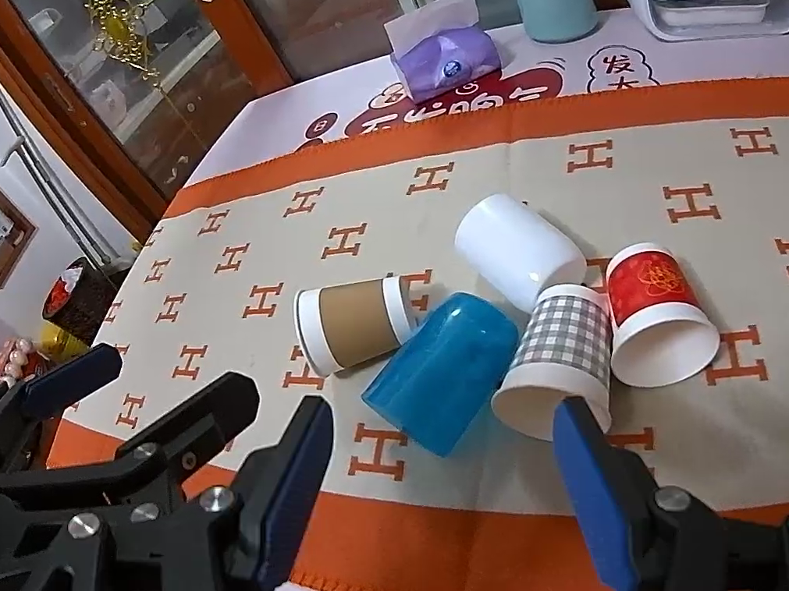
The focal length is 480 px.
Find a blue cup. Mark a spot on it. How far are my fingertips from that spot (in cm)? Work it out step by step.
Where the fingertips would meet: at (446, 412), depth ≈ 12.9 cm
Blue cup: at (434, 386), depth ≈ 30.4 cm
Forward = object depth − fingertip depth = 30.4 − 12.9 = 17.5 cm
Right of the fingertips ≈ -0.6 cm
Down from the fingertips ≈ 3.2 cm
Distance = √(forward² + right² + down²) = √(17.5² + (-0.6)² + 3.2²) = 17.8 cm
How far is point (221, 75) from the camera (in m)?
1.585
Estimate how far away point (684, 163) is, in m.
0.403
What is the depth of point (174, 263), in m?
0.615
